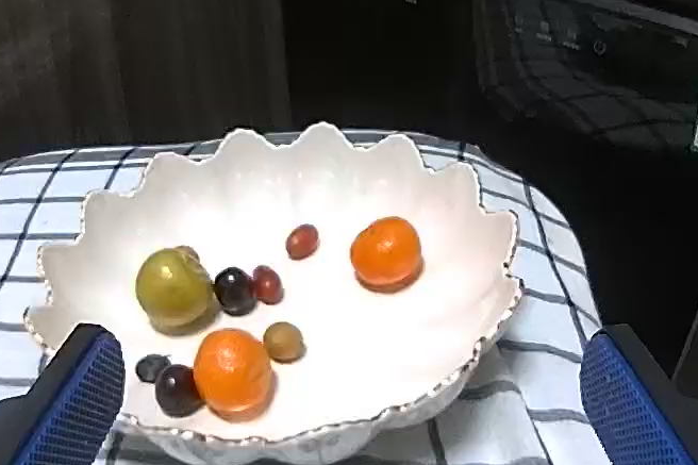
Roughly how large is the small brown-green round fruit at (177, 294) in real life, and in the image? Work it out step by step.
True size ≈ 4.9 cm
Opposite edges: (151, 255), (195, 322)
Size in the image = √((195 - 151)² + (322 - 255)²) = 80 px
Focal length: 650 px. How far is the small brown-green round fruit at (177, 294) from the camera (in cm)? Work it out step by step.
Depth = focal length × true size / size in the image = 650 × 4.9 / 80 = 39.8 cm
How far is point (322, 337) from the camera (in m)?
0.385
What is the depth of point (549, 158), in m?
0.605
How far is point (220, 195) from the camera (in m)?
0.479
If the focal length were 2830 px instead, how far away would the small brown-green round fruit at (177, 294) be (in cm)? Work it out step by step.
Depth = focal length × true size / size in the image = 2830 × 4.9 / 80 = 173.3 cm
